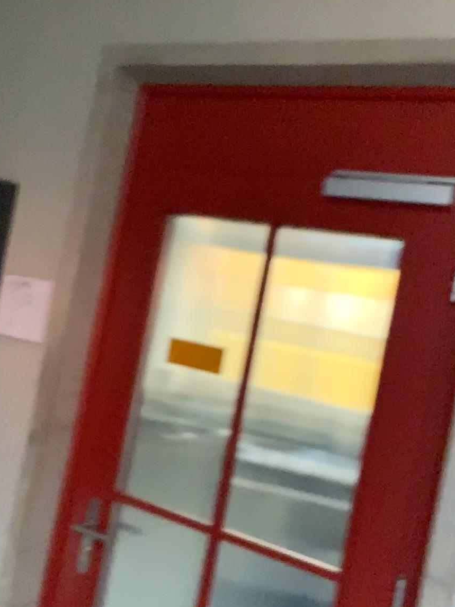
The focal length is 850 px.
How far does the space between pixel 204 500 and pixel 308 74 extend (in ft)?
4.02

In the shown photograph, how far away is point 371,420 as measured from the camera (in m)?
2.16

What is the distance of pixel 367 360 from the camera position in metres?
2.19

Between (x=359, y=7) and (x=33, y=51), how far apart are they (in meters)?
1.19

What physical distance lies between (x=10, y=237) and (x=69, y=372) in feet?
1.75

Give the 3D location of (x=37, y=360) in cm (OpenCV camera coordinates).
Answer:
(-60, 18, 270)

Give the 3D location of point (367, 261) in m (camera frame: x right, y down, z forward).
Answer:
(0.36, -0.11, 2.23)

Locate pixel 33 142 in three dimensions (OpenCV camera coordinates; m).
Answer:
(-0.65, -0.54, 2.84)

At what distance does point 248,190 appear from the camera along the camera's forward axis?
2474 millimetres

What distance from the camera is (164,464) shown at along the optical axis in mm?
2620

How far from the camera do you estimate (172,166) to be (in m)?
2.63

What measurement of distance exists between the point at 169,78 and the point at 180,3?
227 millimetres

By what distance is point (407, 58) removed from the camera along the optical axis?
217cm

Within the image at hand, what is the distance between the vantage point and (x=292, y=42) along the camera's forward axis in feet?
7.71

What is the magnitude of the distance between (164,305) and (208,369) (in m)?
0.28

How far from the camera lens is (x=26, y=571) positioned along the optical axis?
263 cm

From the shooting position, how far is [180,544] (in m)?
2.45
